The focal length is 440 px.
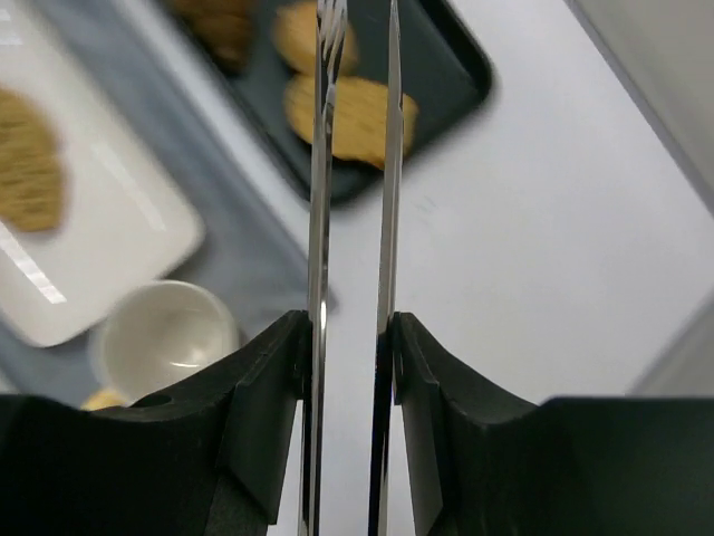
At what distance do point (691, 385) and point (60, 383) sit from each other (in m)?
0.636

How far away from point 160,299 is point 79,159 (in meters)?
0.153

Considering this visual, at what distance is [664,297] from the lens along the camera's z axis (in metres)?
0.495

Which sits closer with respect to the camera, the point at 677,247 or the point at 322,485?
the point at 322,485

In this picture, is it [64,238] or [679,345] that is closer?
[64,238]

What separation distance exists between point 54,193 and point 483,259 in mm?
379

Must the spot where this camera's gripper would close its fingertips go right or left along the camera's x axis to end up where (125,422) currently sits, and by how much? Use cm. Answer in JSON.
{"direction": "left", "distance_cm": 1.8}

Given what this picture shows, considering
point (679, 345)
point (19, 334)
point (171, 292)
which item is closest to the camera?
point (171, 292)

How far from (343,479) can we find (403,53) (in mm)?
413

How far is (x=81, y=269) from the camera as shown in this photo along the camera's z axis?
1.108ft

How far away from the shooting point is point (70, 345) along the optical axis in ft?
1.113

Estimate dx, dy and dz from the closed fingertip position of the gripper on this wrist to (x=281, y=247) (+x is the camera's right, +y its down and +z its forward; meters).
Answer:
(-0.069, -0.034, 0.234)

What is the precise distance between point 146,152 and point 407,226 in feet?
0.772

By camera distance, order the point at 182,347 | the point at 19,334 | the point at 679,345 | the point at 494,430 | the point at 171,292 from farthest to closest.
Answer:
the point at 679,345, the point at 19,334, the point at 182,347, the point at 171,292, the point at 494,430

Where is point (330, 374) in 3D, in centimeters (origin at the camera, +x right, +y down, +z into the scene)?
(-3.3, 9.9, 39.4)

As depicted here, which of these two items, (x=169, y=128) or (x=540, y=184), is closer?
(x=169, y=128)

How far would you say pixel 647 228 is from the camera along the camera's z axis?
497 mm

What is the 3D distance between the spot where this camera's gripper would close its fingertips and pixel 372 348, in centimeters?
26.3

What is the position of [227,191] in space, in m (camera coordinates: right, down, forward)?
(-0.121, -0.063, 0.377)

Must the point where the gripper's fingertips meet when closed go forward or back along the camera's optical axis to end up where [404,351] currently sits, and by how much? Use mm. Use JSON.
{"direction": "back", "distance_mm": 34}

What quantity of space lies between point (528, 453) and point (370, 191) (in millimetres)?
387

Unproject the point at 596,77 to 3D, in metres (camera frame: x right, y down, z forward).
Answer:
(0.264, -0.215, 0.499)

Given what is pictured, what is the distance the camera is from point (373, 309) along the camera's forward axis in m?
0.409

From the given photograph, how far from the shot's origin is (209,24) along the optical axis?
14.11 inches

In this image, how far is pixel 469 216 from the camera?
17.40 inches

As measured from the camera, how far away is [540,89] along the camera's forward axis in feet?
1.567

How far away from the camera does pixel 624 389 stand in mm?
470
